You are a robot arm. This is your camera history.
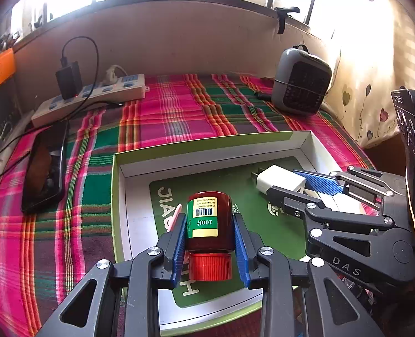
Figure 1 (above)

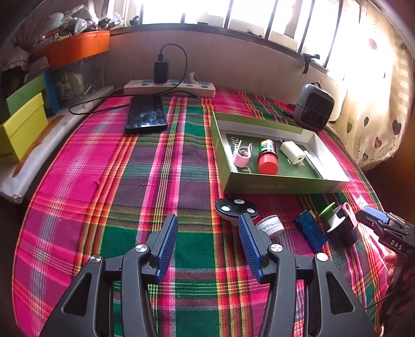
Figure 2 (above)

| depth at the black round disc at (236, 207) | 16 cm |
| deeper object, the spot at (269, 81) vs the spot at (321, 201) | The spot at (269, 81) |
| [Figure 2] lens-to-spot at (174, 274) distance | 12 cm |
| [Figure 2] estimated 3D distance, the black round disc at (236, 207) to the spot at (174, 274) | 9 cm |
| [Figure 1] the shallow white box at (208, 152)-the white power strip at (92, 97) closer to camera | The shallow white box |
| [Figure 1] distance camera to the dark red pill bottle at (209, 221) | 10 cm |
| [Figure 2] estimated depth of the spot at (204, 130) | 28 cm |
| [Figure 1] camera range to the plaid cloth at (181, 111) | 26 cm |
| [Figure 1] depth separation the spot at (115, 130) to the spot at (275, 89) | 7 cm |
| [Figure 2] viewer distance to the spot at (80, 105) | 31 cm |
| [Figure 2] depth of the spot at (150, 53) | 38 cm |
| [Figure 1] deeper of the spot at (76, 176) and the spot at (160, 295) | The spot at (76, 176) |
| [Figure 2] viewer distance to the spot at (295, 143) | 31 cm |
